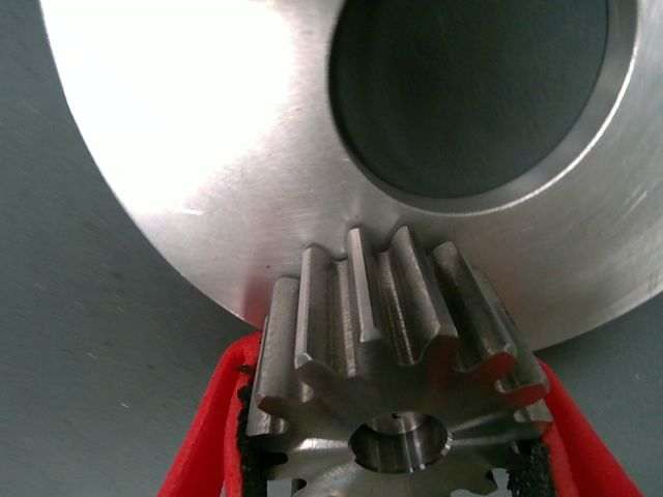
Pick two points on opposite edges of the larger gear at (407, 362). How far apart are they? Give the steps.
Actual span ~ 4.6 cm
Endpoints: (259, 362), (537, 362)
Span in the image = 537 - 259 = 278 px
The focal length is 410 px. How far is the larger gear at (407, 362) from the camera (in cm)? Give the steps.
Distance from the camera = focal length * actual span / span in the image = 410 * 4.6 / 278 = 6.8 cm
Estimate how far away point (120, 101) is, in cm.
6.9
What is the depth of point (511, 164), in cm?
8.3
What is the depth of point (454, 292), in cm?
7.1
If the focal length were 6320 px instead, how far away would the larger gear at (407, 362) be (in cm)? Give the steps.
Distance from the camera = focal length * actual span / span in the image = 6320 * 4.6 / 278 = 104.6 cm
